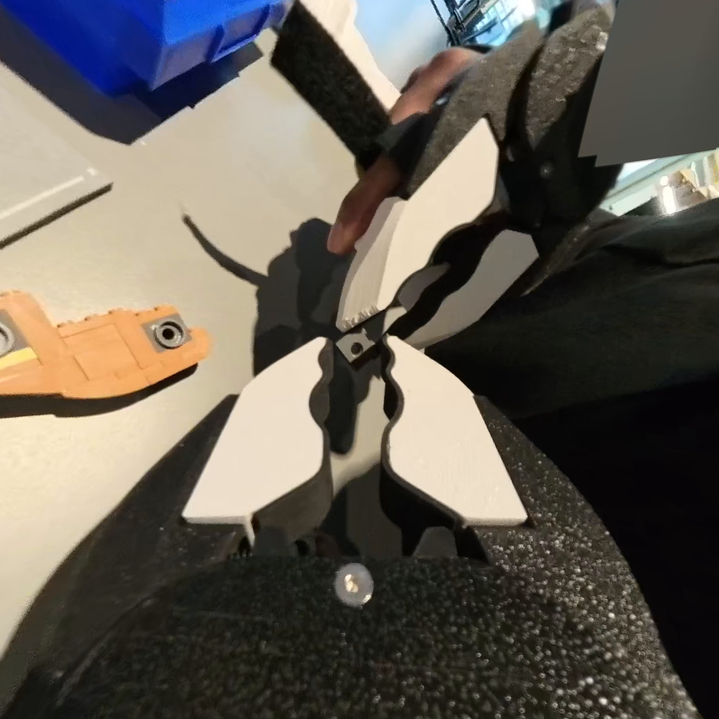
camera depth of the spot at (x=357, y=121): 0.136m
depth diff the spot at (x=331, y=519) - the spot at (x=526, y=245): 0.035m
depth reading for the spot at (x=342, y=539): 0.183m
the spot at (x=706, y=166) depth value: 3.067m
